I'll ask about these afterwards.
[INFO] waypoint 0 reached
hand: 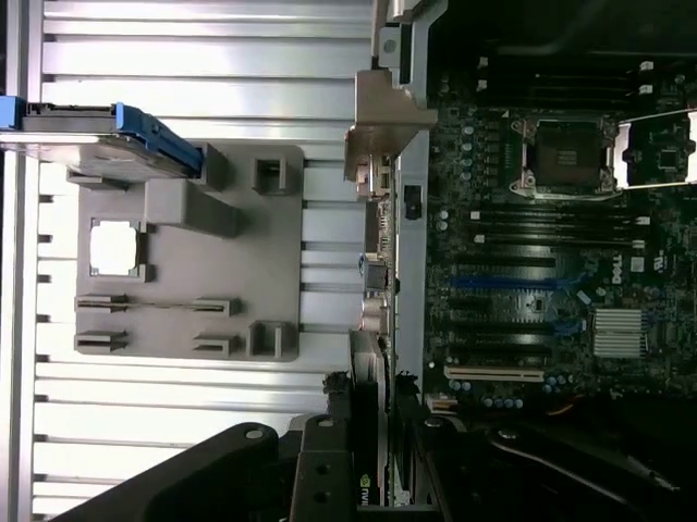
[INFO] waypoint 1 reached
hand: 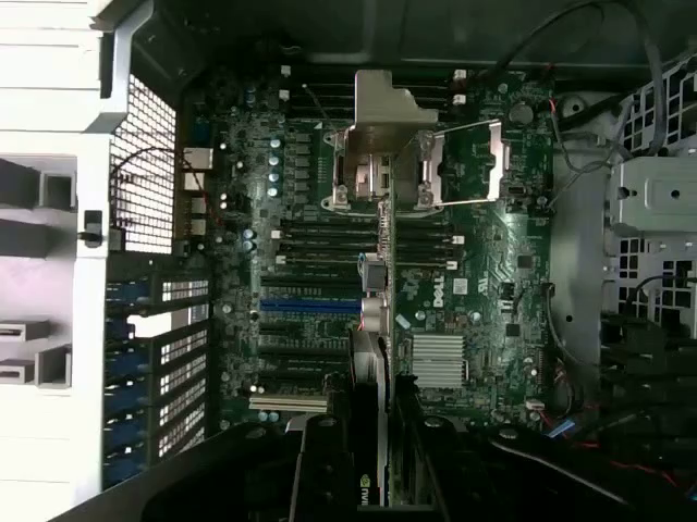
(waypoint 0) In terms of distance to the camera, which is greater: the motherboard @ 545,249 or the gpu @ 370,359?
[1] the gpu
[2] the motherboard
[2] the motherboard
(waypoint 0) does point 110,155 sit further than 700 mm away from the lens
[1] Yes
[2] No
[2] No
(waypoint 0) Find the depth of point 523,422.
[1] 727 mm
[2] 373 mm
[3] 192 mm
[2] 373 mm
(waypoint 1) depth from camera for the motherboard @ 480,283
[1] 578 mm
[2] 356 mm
[2] 356 mm
